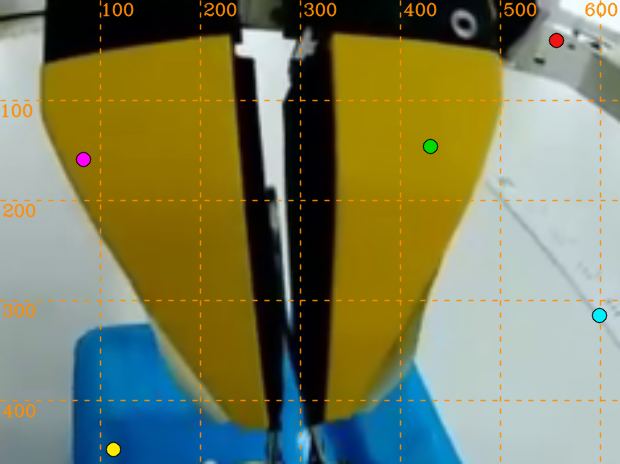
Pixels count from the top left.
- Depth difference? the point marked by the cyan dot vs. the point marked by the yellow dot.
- ~0.140 m
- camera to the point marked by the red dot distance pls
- ~2.736 m
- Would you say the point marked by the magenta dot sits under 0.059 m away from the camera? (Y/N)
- Y
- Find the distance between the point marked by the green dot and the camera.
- ~0.051 m
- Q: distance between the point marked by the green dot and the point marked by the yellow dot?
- ~0.160 m
